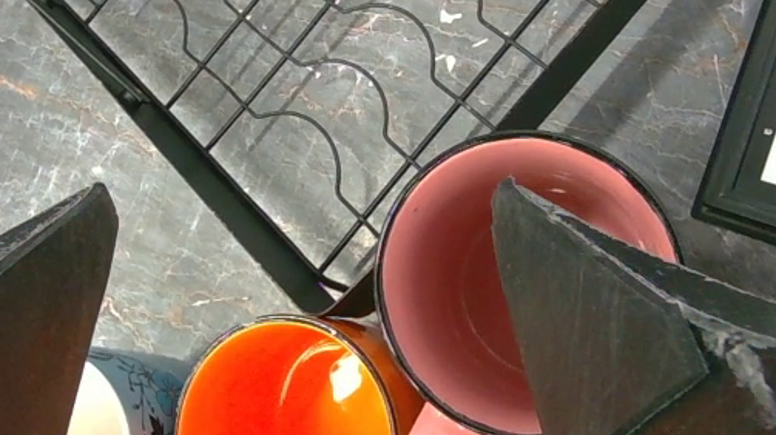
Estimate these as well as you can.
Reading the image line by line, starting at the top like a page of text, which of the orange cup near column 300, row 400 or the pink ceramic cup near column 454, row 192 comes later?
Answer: the orange cup
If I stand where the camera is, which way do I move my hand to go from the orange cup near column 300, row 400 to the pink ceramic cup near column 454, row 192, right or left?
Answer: right
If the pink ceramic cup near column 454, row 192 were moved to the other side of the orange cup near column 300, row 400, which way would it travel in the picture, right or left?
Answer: left
